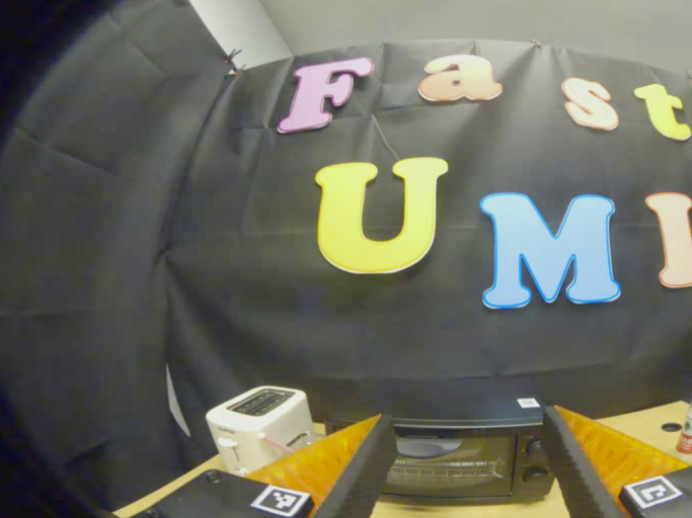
sensor-to-black electric oven near (458, 460) distance = 37.4cm
point (598, 481) distance from viewpoint = 5.1cm
measured depth of point (664, 254) = 56.8cm
est. distance point (664, 254) to the black electric oven near (458, 460) = 82.8cm
the white toaster near (259, 422) ↔ point (482, 480) distance = 37.9cm
the white toaster near (259, 422) z distance from camera = 48.6cm
